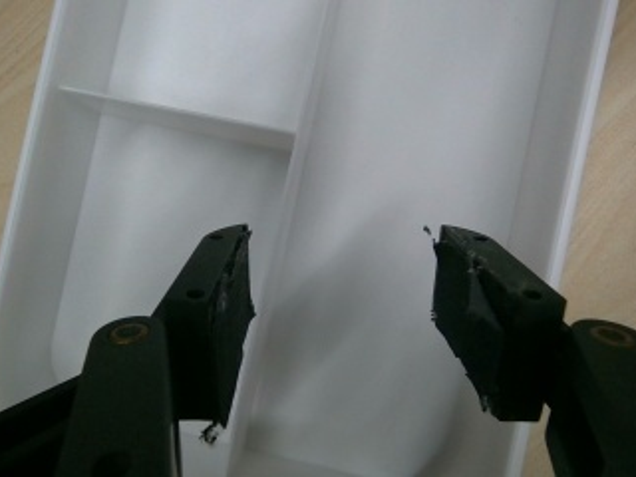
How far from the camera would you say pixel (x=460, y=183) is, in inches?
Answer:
5.9 inches or so.
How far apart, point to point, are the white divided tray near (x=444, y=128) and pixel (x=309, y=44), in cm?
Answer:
Just about 5.6 centimetres.
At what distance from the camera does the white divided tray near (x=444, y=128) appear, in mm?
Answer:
About 151 millimetres.
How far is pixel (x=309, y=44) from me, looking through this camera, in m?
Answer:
The depth is 0.153 metres.
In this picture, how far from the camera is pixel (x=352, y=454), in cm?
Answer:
It's about 14.8 centimetres away.
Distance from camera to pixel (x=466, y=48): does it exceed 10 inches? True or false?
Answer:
false
